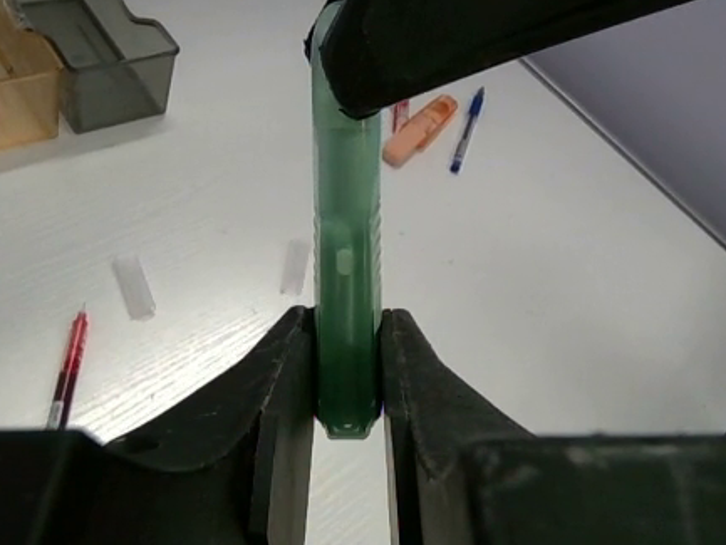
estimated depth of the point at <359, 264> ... 5 inches
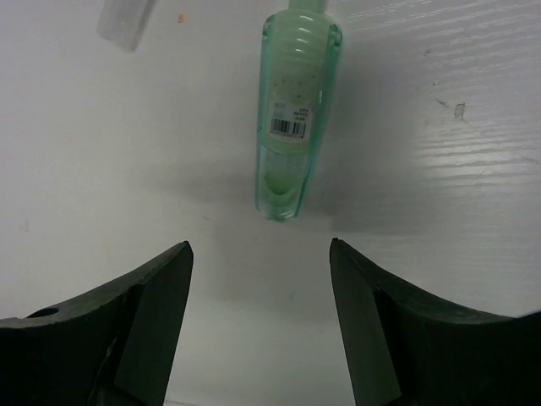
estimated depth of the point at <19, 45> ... 6 inches
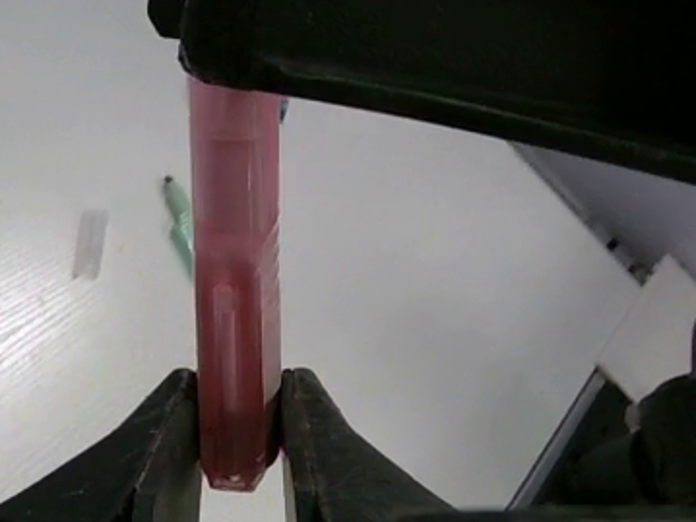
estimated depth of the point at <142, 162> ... 19 inches
